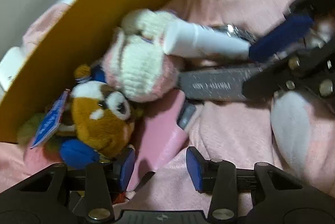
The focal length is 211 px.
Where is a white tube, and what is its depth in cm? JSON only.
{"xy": [203, 43], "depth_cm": 14.9}
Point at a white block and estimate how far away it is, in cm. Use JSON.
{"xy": [8, 66], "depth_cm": 26.4}
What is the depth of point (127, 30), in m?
0.202
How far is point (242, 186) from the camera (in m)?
0.087
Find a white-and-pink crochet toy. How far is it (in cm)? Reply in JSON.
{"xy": [140, 66], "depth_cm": 16.5}
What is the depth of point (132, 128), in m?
0.182
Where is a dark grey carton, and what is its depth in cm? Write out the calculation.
Position in the image: (214, 86)
Endpoints: (224, 67), (228, 101)
Size in the image = √((228 - 224)² + (101 - 67)²) = 34 px
Real size ≈ 2.5 cm
Depth = focal length × real size / size in the image = 211 × 2.5 / 34 = 15.5 cm
